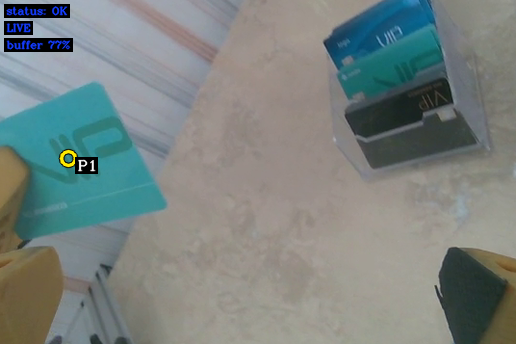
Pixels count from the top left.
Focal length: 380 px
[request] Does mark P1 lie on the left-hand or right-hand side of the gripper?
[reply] left
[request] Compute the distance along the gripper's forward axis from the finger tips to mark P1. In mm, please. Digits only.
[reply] 55
